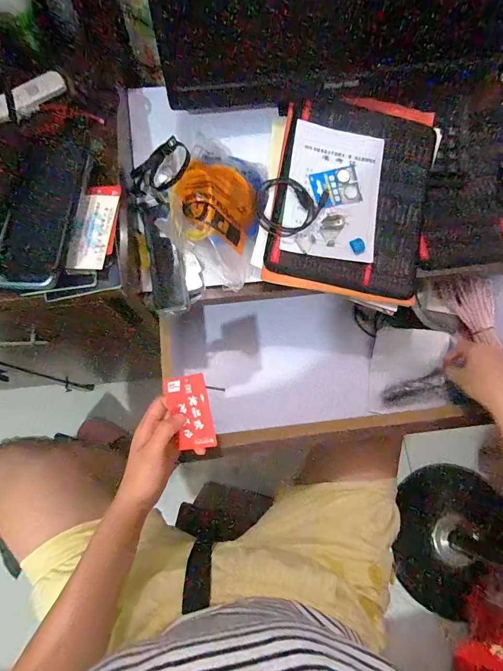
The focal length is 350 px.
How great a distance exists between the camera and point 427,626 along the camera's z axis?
0.86 m

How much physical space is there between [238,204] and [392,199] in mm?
218

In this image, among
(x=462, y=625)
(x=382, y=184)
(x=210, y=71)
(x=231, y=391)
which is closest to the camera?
(x=210, y=71)

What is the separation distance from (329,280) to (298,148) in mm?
182

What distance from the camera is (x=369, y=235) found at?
0.47 metres

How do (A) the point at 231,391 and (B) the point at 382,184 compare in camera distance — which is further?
(A) the point at 231,391

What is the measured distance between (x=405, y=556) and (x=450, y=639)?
7.01 inches

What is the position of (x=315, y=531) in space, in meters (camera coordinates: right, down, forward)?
(0.092, 0.281, 0.504)

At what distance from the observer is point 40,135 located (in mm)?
440

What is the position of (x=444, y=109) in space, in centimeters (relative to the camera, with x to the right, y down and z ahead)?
(27.0, -31.7, 49.4)

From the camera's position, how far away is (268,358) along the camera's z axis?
0.59m

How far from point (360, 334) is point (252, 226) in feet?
0.86

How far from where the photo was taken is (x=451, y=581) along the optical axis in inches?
34.01

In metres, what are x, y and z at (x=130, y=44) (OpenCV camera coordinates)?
(-0.160, -0.385, 0.466)

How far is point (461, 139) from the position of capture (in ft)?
1.67

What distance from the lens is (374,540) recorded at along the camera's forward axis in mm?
501

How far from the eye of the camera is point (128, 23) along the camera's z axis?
0.45 meters

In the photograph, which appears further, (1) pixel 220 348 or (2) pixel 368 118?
(1) pixel 220 348

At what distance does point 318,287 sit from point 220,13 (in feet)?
1.08

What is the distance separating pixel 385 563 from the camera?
0.50 meters

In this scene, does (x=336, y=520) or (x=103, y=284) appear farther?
(x=336, y=520)

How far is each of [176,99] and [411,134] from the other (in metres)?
0.32

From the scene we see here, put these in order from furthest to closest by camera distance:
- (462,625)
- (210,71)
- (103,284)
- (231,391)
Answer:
1. (462,625)
2. (231,391)
3. (210,71)
4. (103,284)
